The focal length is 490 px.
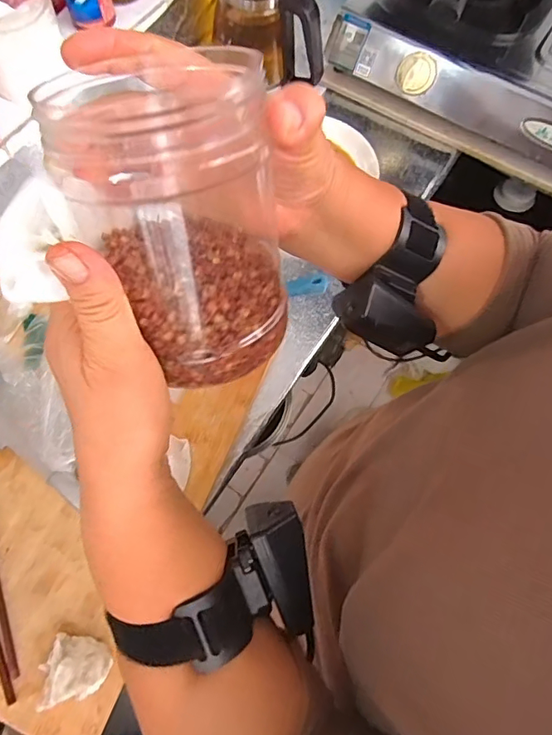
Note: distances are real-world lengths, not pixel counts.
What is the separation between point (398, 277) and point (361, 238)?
3.7cm

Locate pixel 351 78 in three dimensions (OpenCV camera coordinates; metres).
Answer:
(0.116, -0.452, 0.763)

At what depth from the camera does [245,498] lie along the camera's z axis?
4.281 ft

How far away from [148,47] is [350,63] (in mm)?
626

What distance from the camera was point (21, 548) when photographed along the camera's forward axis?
20.36 inches

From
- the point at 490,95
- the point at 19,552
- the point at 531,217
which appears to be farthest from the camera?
the point at 531,217

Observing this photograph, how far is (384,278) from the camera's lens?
1.044 ft

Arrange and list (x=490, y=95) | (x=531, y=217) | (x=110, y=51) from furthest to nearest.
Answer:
(x=531, y=217) > (x=490, y=95) > (x=110, y=51)

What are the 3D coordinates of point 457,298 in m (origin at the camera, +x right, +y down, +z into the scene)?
(0.121, -0.047, 0.339)

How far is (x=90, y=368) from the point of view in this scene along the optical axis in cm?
20.5

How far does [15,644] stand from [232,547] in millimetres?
352

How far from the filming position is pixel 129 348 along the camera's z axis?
8.23 inches

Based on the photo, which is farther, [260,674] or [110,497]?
[260,674]

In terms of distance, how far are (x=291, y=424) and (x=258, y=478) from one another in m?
0.18

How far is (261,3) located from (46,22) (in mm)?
278

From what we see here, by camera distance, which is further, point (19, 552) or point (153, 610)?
point (19, 552)

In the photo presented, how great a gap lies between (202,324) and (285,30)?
632 mm

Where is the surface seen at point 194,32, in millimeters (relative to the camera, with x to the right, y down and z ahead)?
(-123, -504, 716)

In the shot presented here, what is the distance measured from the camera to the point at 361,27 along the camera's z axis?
707 mm

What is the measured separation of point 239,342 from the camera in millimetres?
243

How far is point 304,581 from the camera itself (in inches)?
11.18

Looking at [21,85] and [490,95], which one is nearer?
[21,85]

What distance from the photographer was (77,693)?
1.483ft
